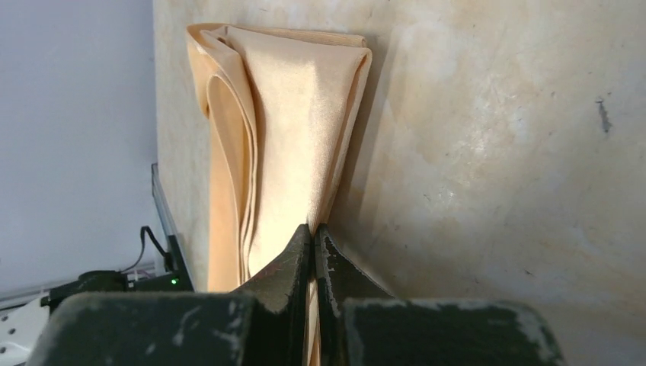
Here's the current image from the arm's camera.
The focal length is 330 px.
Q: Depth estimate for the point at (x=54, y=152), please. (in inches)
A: 22.6 inches
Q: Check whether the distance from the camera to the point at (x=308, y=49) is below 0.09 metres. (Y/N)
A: N
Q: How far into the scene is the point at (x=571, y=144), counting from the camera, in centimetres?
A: 7.2 centimetres
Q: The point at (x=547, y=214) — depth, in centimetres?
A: 7.8 centimetres
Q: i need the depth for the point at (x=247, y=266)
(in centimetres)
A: 24.5 centimetres
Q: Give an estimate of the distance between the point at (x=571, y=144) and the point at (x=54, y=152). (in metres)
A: 0.732 metres
